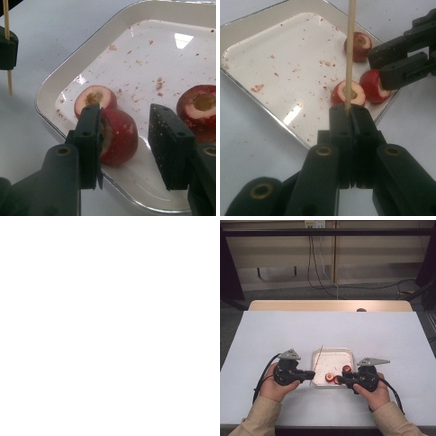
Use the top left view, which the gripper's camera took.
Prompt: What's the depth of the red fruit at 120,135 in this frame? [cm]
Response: 9.7 cm

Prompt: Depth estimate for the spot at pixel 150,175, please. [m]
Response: 0.108 m

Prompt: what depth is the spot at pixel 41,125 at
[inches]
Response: 6.6 in

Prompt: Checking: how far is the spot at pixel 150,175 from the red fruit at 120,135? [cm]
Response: 3.1 cm

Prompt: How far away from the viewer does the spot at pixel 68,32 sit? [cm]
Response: 25.2 cm

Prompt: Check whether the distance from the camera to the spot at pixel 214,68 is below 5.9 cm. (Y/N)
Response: N

